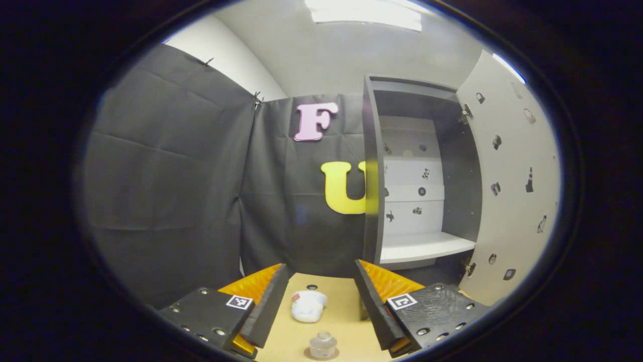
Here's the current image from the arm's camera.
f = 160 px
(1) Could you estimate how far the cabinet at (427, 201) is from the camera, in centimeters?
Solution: 60.6 cm.
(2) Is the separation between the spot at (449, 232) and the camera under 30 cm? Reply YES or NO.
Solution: NO.
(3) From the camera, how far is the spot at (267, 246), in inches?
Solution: 34.7 in.
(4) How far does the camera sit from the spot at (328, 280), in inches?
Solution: 29.4 in.
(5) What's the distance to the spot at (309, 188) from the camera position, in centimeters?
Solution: 89.7 cm.
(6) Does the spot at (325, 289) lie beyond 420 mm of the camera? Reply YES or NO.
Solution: YES.
